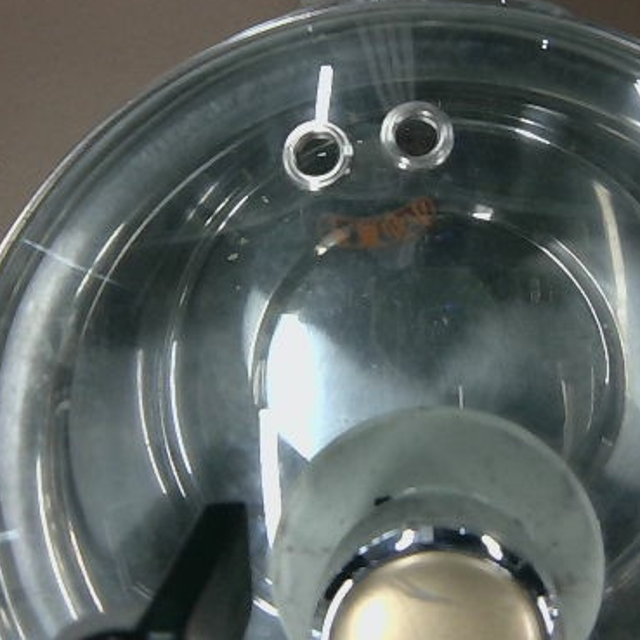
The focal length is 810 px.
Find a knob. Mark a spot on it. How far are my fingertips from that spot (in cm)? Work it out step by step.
Where the fingertips would meet: pixel (487, 514), depth ~ 16.0 cm
Knob: pixel (434, 607), depth ~ 13.8 cm
Ahead = object depth - fingertip depth = 13.8 - 16.0 = -2.2 cm
Right of the fingertips ~ -1.1 cm
Down from the fingertips ~ 0.8 cm
Distance = sqrt(ahead**2 + right**2 + down**2) = sqrt((-2.2)**2 + (-1.1)**2 + 0.8**2) = 2.6 cm
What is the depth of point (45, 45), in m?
0.325
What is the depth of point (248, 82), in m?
0.194
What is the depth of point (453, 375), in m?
0.257
